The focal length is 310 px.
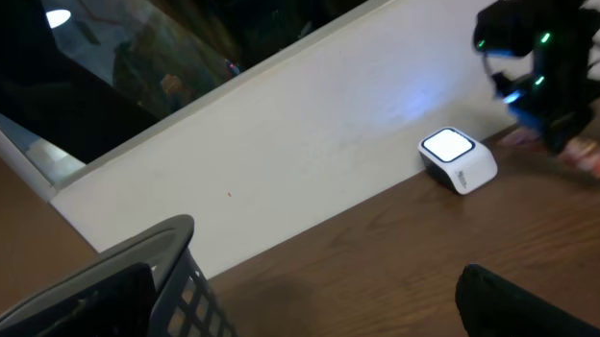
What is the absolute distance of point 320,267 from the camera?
59.7 centimetres

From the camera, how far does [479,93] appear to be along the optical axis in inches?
25.81

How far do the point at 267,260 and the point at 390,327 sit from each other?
1.167ft

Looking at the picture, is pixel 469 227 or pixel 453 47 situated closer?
pixel 469 227

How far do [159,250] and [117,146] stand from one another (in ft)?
1.531

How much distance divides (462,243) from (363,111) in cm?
32.0

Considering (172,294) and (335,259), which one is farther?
(335,259)

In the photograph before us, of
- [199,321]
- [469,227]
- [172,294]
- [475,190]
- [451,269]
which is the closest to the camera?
[172,294]

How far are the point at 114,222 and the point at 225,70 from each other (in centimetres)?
42.9

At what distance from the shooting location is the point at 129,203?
0.701m

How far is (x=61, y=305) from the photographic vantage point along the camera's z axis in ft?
0.221

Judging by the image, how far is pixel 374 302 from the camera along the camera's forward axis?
463 millimetres

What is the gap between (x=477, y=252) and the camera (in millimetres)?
445

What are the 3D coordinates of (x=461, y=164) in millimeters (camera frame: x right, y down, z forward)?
(285, -7, 547)

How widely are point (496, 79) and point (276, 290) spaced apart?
20.84 inches

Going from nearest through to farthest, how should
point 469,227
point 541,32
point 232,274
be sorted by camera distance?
point 541,32 → point 469,227 → point 232,274

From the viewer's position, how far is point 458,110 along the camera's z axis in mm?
666

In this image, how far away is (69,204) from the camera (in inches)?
27.38

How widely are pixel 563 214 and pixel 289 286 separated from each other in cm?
45.3

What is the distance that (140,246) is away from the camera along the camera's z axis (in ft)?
1.098

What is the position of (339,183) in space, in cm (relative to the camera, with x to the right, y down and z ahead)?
(9.1, 3.5, 71.0)

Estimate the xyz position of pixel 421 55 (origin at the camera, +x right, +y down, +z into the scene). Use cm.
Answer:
(24.5, -22.9, 62.5)

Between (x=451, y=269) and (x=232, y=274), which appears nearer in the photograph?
(x=451, y=269)
